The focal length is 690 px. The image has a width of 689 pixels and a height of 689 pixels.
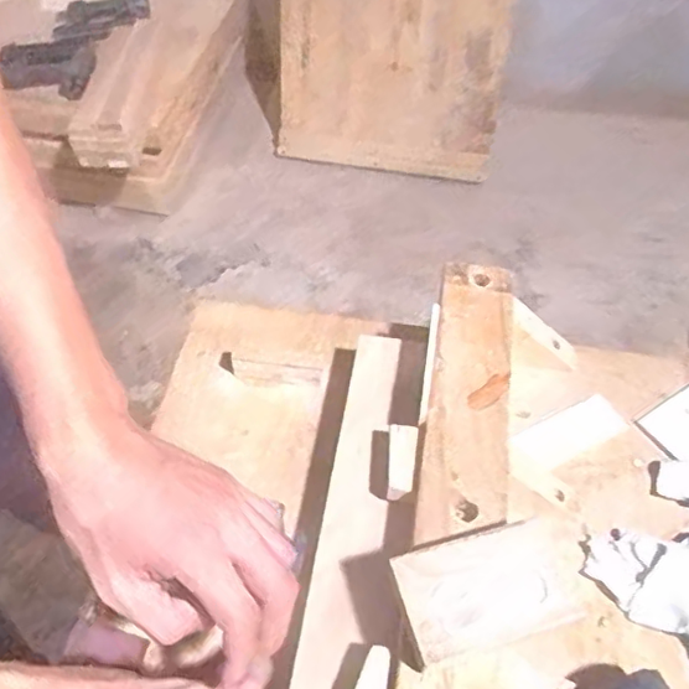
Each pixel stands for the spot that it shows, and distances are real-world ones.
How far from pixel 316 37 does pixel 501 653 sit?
71.25 inches

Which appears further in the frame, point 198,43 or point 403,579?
point 198,43

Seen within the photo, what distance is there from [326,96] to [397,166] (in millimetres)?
292

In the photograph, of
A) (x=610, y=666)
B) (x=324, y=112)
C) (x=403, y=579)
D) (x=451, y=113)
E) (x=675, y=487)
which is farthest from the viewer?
(x=324, y=112)

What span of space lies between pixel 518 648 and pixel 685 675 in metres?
0.13

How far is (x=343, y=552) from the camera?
47.2 centimetres

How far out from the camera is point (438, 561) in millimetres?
393

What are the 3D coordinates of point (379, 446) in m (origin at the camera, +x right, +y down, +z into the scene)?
(0.026, 0.075, 0.509)

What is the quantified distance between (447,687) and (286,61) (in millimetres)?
1725

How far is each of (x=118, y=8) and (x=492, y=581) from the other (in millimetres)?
1843

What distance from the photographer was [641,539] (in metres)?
0.48

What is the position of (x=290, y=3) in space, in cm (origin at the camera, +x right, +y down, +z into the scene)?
(-13.8, -87.3, 176.9)

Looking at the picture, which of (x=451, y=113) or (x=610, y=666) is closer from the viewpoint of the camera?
(x=610, y=666)

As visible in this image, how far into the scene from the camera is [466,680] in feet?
1.23

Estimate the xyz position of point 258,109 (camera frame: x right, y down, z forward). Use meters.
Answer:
(-0.270, -0.738, 2.174)

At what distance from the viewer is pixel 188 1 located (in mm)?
2020

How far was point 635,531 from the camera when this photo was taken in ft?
1.61

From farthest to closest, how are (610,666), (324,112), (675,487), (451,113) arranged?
(324,112) > (451,113) > (675,487) > (610,666)

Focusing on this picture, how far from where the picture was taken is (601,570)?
48.1 centimetres

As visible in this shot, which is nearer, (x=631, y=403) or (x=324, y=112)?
(x=631, y=403)

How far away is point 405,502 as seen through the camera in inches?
18.23

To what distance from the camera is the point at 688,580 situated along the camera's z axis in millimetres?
459

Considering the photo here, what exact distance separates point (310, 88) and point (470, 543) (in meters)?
1.75
